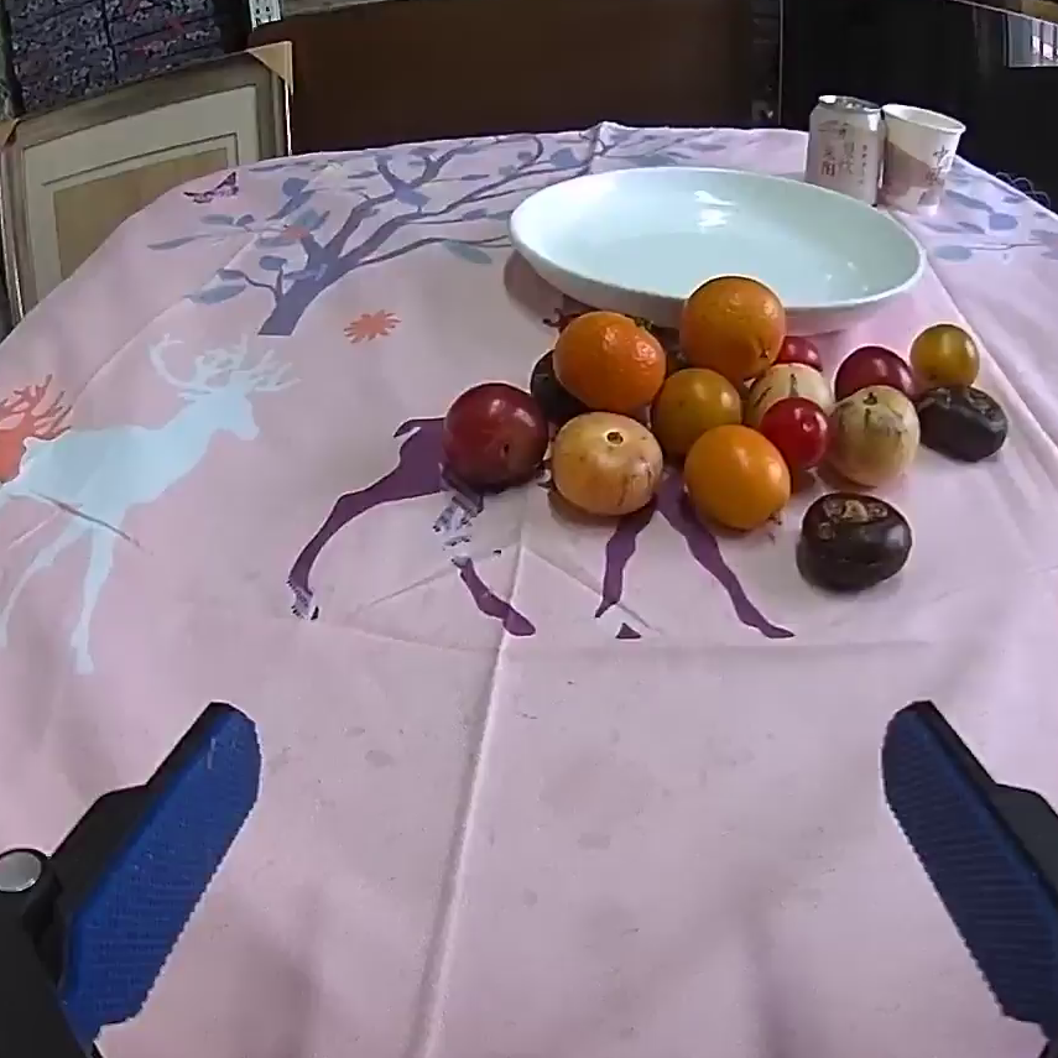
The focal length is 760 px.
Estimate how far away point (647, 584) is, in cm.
26.3
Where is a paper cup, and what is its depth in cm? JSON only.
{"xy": [921, 139], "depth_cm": 52.3}
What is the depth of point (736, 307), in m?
0.305
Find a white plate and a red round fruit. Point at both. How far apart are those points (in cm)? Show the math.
White plate: pixel (625, 240), depth ≈ 48.9 cm
Red round fruit: pixel (494, 430), depth ≈ 29.0 cm
Gap in the image plane ≈ 16.1 cm
Depth gap = 48.9 - 29.0 = 19.9 cm
Distance = sqrt(gap in the image plane^2 + depth gap^2) = sqrt(16.1^2 + 19.9^2) = 25.6 cm
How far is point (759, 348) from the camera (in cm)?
30.8
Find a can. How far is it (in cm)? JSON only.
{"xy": [844, 128], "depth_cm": 53.4}
